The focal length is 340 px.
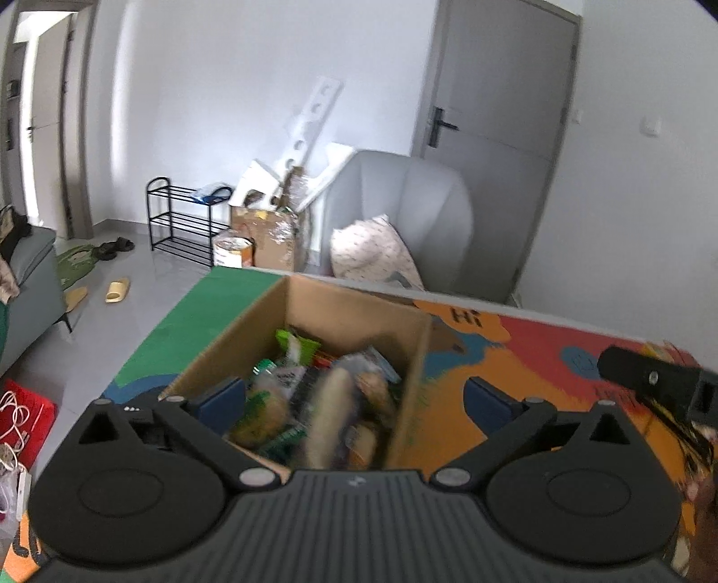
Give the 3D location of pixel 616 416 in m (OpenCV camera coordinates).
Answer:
(0.075, 0.033, 0.070)

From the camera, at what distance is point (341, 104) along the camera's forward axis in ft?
5.47

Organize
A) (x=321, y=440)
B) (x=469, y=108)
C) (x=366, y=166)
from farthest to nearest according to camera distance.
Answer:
(x=469, y=108) > (x=366, y=166) > (x=321, y=440)

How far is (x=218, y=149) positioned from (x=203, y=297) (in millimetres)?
1826

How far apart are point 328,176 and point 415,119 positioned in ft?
1.97

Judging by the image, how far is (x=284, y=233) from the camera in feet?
5.85

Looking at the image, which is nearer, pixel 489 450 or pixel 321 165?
pixel 489 450

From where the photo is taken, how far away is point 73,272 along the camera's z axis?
164.5 centimetres

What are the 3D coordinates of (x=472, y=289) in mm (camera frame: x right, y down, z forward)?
(790, -72, 2156)

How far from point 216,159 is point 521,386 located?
2140 mm

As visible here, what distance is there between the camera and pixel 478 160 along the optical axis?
1730mm

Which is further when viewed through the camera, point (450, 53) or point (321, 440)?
point (450, 53)

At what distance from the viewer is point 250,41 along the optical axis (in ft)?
4.91

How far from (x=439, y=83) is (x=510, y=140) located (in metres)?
0.53

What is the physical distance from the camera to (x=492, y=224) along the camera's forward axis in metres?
1.91

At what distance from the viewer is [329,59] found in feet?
5.03

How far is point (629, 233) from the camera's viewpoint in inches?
38.05

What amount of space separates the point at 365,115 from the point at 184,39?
138.9 centimetres

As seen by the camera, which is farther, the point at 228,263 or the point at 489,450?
the point at 228,263

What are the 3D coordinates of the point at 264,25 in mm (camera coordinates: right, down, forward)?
(-544, -1648, 1434)

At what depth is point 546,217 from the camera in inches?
68.49

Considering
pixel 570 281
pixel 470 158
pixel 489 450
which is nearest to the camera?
pixel 489 450

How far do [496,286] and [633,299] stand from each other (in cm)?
120.0
